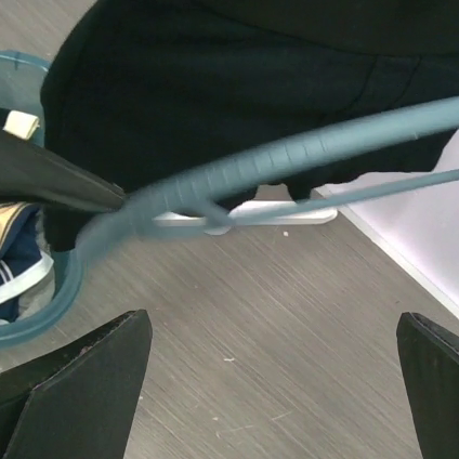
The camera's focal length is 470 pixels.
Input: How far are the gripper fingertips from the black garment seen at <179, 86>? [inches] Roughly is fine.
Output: 5 in away.
